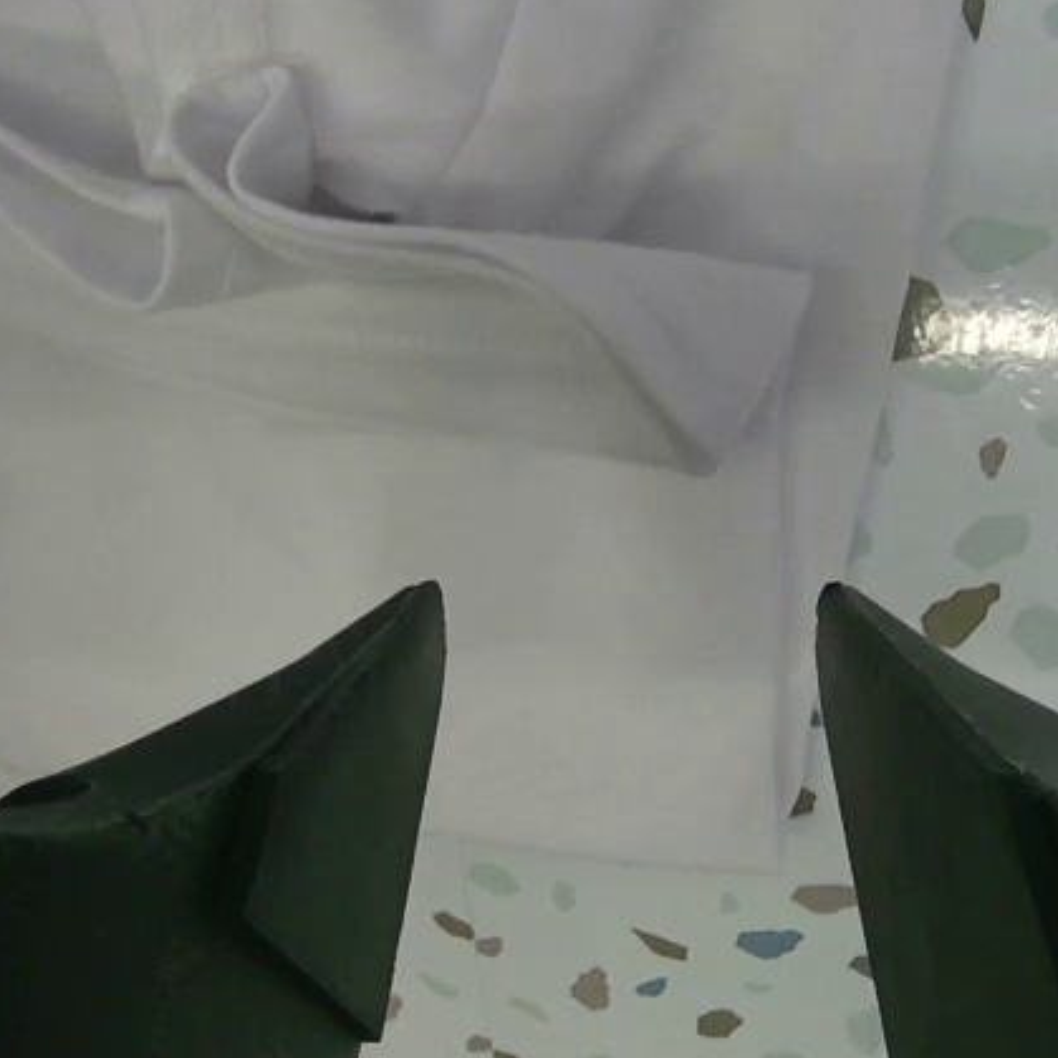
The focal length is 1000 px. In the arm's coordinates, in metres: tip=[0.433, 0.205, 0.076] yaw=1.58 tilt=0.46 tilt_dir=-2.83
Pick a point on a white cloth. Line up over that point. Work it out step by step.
White cloth: at (635, 99)
Spot straight below the gripper: (673, 447)
Error right in the picture ≈ -0.007 m
Error up in the picture ≈ 0.067 m
Picture right, in the arm's axes = (cos(yaw), sin(yaw)) = (cos(1.58), sin(1.58)) = (-0.009, 1.000)
Picture up, in the arm's axes = (-sin(yaw), cos(yaw)) = (-1.000, -0.009)
Move = error right × picture right + error up × picture up = -0.007 × (-0.009, 1.000) + 0.067 × (-1.000, -0.009) = (-0.067, -0.008) m
New position = tip + move = (0.433, 0.205) + (-0.067, -0.008) = (0.366, 0.197) m
Length of the move = √((-0.067)² + (-0.008)²) = 0.067 m
Lined up before the move (within 0.02 m)? 0.067 ≥ 0.02, so no
